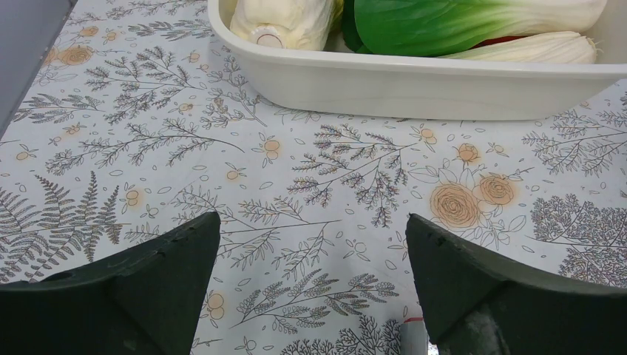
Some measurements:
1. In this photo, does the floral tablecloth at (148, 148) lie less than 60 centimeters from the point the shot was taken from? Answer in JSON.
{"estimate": true}
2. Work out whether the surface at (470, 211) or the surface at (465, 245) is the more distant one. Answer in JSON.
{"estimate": "surface at (470, 211)"}
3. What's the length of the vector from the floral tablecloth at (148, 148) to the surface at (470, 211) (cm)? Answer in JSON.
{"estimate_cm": 27.1}
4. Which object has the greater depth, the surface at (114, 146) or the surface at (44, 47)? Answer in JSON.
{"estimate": "surface at (44, 47)"}
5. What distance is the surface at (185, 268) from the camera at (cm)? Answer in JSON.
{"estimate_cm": 11.1}
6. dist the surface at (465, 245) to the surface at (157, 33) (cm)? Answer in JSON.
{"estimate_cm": 37.4}
